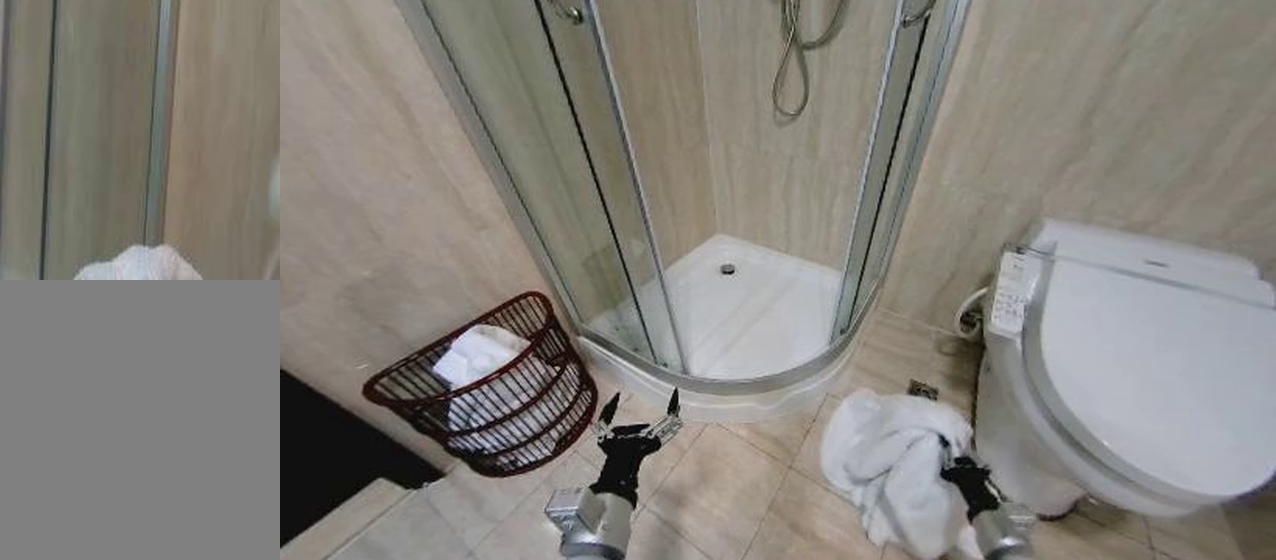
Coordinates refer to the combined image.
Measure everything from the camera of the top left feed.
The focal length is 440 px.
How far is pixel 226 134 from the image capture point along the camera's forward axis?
0.910 m

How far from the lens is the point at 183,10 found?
96.1 cm

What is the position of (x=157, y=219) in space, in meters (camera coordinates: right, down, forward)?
(0.038, 0.131, 0.954)

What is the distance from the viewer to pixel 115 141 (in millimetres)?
992

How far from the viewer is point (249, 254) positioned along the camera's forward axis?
2.890 ft

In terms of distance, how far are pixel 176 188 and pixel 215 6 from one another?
0.974 ft

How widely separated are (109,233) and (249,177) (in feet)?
1.001

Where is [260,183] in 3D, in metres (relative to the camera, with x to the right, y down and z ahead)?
(0.237, 0.065, 0.876)

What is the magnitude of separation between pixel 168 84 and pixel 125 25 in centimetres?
14.3

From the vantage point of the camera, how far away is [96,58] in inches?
40.15

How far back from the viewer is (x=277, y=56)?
2.867 ft

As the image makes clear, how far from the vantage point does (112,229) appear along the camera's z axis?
93.9 centimetres

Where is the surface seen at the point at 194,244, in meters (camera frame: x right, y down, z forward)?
(0.114, 0.166, 0.932)

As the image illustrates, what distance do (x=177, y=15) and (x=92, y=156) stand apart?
297 millimetres

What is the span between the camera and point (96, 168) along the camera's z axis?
0.987m

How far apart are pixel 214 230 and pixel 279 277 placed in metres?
0.145

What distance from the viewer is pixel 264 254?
2.849 ft
